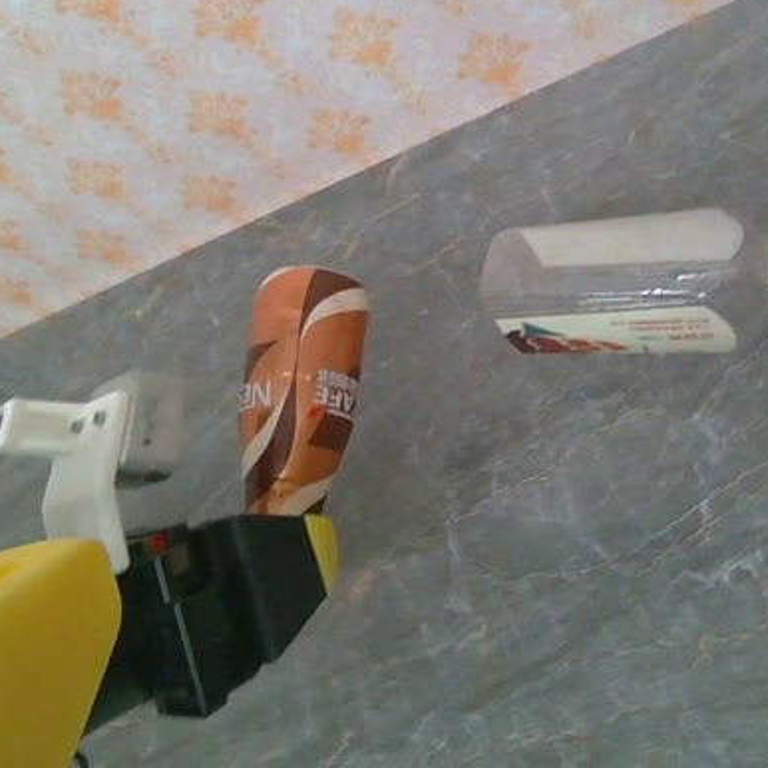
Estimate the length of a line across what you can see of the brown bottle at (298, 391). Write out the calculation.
Real size ≈ 5.4 cm
Edge pixels: (244, 384), (354, 399)
Size in pixels = √((354 - 244)² + (399 - 384)²) = 111 px
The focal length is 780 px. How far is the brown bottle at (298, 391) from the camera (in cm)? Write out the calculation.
Distance from the camera = focal length × real size / size in pixels = 780 × 5.4 / 111 = 37.9 cm
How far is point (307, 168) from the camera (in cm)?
65.6
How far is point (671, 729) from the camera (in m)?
0.31
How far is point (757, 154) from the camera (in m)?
0.45
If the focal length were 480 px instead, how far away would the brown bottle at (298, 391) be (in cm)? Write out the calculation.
Distance from the camera = focal length × real size / size in pixels = 480 × 5.4 / 111 = 23.4 cm
